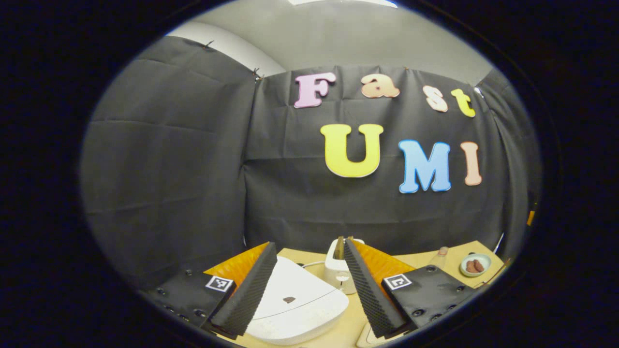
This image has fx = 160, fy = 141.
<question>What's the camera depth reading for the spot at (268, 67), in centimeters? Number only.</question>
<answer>189.0</answer>
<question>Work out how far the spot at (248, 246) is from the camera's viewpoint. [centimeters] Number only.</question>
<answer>95.4</answer>
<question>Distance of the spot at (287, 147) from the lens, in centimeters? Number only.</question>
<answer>90.3</answer>
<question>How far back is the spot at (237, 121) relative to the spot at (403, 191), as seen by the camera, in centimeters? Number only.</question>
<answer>22.6</answer>
